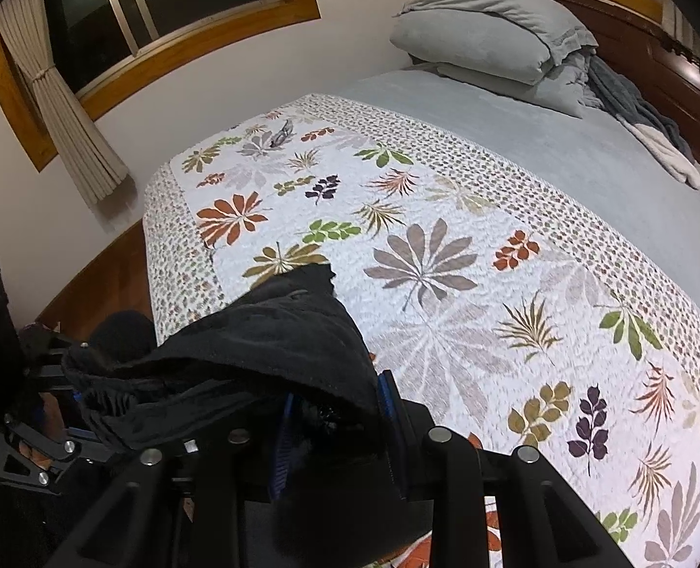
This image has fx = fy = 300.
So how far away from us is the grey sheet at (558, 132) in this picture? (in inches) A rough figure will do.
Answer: Somewhere near 26 inches.
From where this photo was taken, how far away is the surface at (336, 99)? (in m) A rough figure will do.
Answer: About 0.93 metres from the camera.
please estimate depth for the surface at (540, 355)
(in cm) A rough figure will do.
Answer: Its depth is about 31 centimetres.
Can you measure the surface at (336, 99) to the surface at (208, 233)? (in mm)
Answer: Estimated: 715 millimetres.
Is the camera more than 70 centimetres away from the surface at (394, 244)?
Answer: No.
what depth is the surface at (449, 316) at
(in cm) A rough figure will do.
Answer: It's roughly 38 centimetres from the lens.
